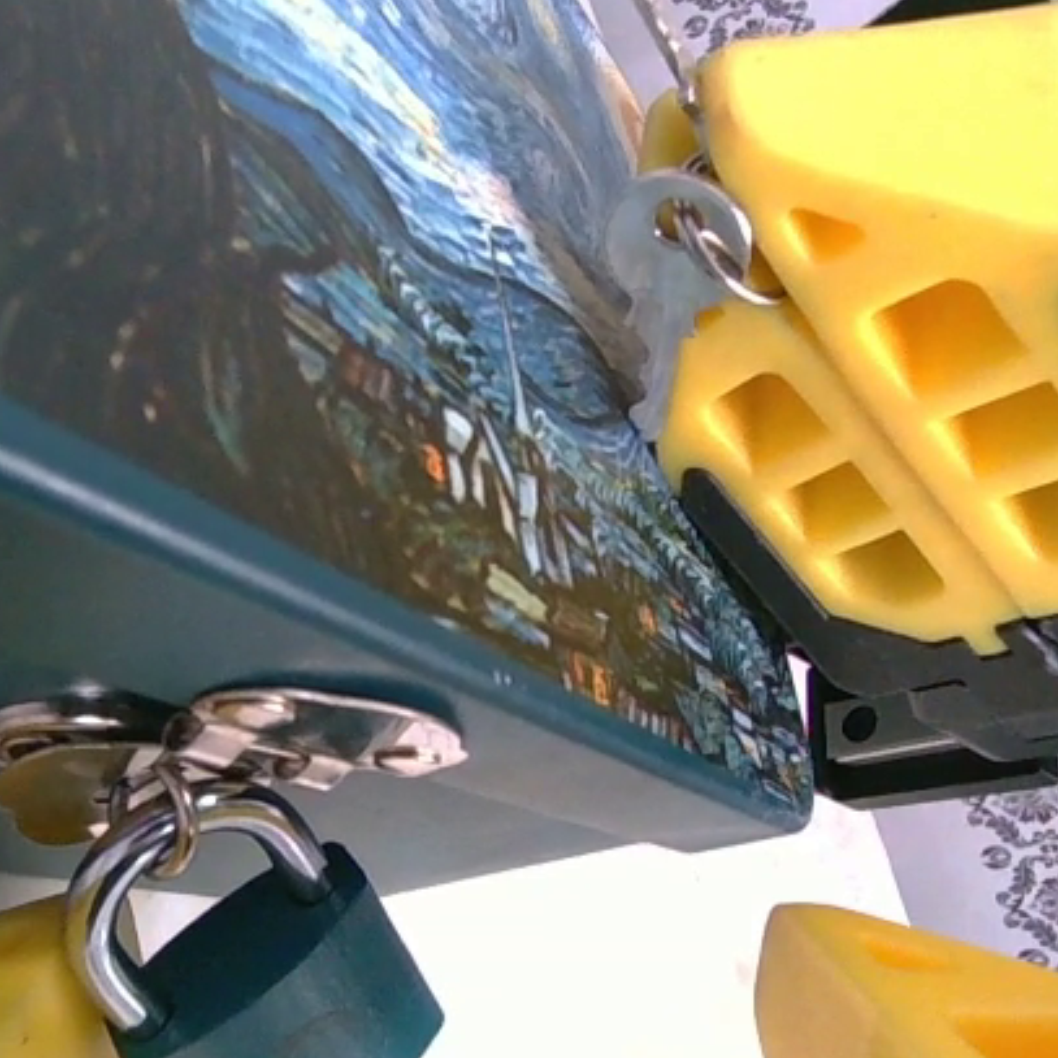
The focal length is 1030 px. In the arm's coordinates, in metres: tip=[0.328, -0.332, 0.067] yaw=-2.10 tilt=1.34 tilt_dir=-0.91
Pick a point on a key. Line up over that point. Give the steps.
Key: pixel (664, 334)
Going straight down, the gripper lands at: (428, 953)
Error right in the picture ≈ -0.015 m (as if seen from straight overhead; perspective puts the point's pixel right of the landing spot)
Error up in the picture ≈ 0.051 m
Picture right, in the arm's axes = (cos(yaw), sin(yaw)) = (cos(-2.10), sin(-2.10)) = (-0.505, -0.863)
Picture up, in the arm's axes = (-sin(yaw), cos(yaw)) = (0.863, -0.505)
Move = error right × picture right + error up × picture up = -0.015 × (-0.505, -0.863) + 0.051 × (0.863, -0.505) = (0.052, -0.013) m
Goal = tip + move = (0.328, -0.332) + (0.052, -0.013) = (0.380, -0.345) m
Length of the move = √(0.052² + (-0.013)²) = 0.054 m
Already lined up (within 0.02 m)? 0.054 ≥ 0.02, so no
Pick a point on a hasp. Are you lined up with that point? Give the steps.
Hasp: pixel (292, 723)
Going straight down, the gripper lands at: (428, 953)
Error right in the picture ≈ -0.038 m
Error up in the picture ≈ 0.002 m
Picture right, in the arm's axes = (cos(yaw), sin(yaw)) = (cos(-2.10), sin(-2.10)) = (-0.505, -0.863)
Picture up, in the arm's axes = (-sin(yaw), cos(yaw)) = (0.863, -0.505)
Move = error right × picture right + error up × picture up = -0.038 × (-0.505, -0.863) + 0.002 × (0.863, -0.505) = (0.021, 0.032) m
Goal = tip + move = (0.328, -0.332) + (0.021, 0.032) = (0.349, -0.300) m
Length of the move = √(0.021² + 0.032²) = 0.038 m
Lined up (within 0.02 m)? 0.038 ≥ 0.02, so no
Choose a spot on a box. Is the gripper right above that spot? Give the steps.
Box: pixel (149, 282)
Going straight down, the gripper lands at: (428, 953)
Error right in the picture ≈ -0.063 m
Error up in the picture ≈ 0.012 m
Picture right, in the arm's axes = (cos(yaw), sin(yaw)) = (cos(-2.10), sin(-2.10)) = (-0.505, -0.863)
Picture up, in the arm's axes = (-sin(yaw), cos(yaw)) = (0.863, -0.505)
Move = error right × picture right + error up × picture up = -0.063 × (-0.505, -0.863) + 0.012 × (0.863, -0.505) = (0.042, 0.048) m
Goal = tip + move = (0.328, -0.332) + (0.042, 0.048) = (0.370, -0.284) m
Length of the move = √(0.042² + 0.048²) = 0.064 m
Lined up (within 0.02 m)? 0.064 ≥ 0.02, so no
